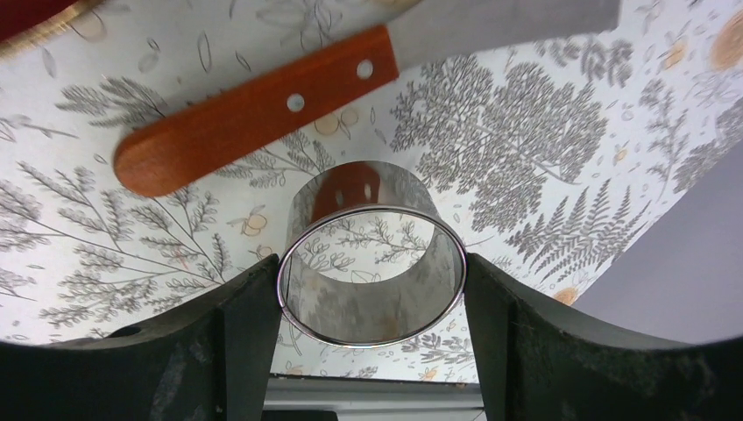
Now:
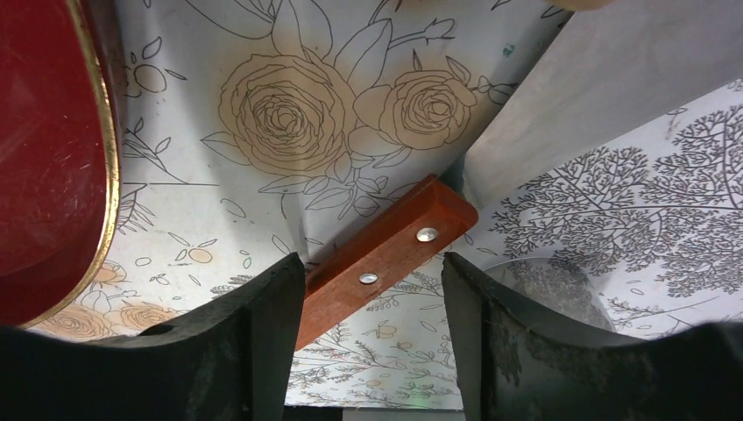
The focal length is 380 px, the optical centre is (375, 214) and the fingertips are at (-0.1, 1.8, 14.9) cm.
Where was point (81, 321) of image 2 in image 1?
out of view
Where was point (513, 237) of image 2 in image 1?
[402, 126]
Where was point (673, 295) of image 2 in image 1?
[474, 227]
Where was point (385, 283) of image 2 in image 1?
[296, 121]
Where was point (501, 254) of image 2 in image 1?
[389, 144]
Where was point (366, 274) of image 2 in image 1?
[296, 95]
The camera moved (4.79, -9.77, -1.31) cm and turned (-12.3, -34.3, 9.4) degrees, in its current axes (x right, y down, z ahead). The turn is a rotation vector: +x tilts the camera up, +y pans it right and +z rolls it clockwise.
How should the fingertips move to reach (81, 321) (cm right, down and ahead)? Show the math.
Same point in image 1: out of view, so can't triangulate
Depth by eye ≈ 18.9 cm
Right of the camera ≈ -14.8 cm
Down from the camera ≈ 5.4 cm
From the fingertips = (right, down, depth) − fingertips = (-14.8, 5.4, 18.9) − (-0.1, 1.8, 14.9) = (-14.7, 3.6, 4.0) cm
Would closing now pinch that exact spot? no
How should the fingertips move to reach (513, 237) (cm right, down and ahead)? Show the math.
Same point in image 1: (402, 126)
Lens distortion: small
Without the rotation = (402, 126) rotated by (12.3, 34.3, -9.4) degrees = (661, -35)
Disparity in y = -35 − 237 = -272 px
Pixels from centre = -35 − 214 = -249 px
Depth = (focal length × move down − pixels from centre × move ahead) / disparity = (380 × (-9.77) − (-249) × (-1.31)) / (-272) = (-3712.6 − 326.19) / (-272) = -4038.79 / (-272) = 14.8 cm
Right of the camera = (x − centre x) × depth / focal length = (513 − 375) × 14.8 / 380 = 5.4 cm
Down from the camera = (y − centre y) × depth / focal length = (237 − 214) × 14.8 / 380 = 0.9 cm
From the fingertips = (right, down, depth) − fingertips = (5.4, 0.9, 14.8) − (-0.1, 1.8, 14.9) = (5.5, -0.9, -0.1) cm
Would closing now pinch that exact spot? no
